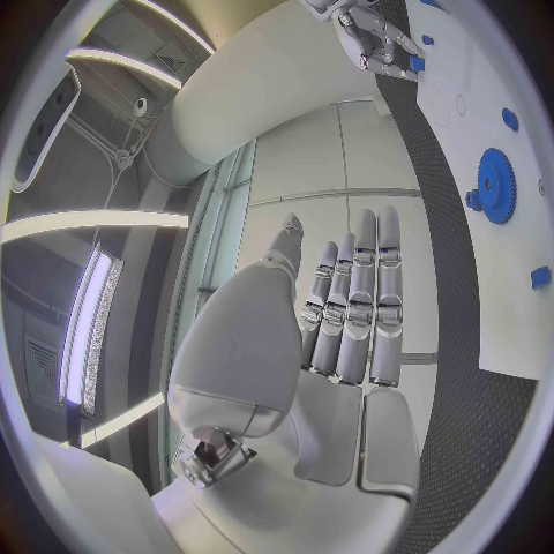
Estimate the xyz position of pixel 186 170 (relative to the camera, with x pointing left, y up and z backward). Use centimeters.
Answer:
(98.2, 94.3, -132.7)

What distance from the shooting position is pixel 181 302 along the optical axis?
1.50 metres

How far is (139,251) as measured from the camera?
120.3cm

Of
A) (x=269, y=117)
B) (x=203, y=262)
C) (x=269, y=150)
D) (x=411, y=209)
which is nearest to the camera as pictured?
(x=411, y=209)

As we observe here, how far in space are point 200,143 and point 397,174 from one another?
1.63m

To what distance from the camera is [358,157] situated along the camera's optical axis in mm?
946

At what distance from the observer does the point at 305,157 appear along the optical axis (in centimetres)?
114.9

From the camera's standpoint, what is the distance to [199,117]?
2.991 feet

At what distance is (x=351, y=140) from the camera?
0.99m

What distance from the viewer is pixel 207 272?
178.3 cm

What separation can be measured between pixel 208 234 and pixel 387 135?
2.03 metres

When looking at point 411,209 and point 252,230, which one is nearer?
point 411,209

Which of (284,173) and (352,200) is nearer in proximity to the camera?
(352,200)

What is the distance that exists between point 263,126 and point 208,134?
491 millimetres

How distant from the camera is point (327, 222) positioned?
0.98m

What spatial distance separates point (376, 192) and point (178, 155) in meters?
1.74

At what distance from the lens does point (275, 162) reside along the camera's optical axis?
50.42 inches

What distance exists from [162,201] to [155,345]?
4.176 feet

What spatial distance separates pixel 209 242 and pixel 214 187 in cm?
57.7

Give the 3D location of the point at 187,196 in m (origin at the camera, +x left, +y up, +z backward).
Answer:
(1.157, 0.856, -1.671)

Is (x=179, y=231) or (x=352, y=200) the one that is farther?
(x=179, y=231)

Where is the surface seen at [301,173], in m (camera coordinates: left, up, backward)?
(-0.179, 0.688, -1.131)

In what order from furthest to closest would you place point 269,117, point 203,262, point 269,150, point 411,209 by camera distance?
1. point 203,262
2. point 269,150
3. point 269,117
4. point 411,209
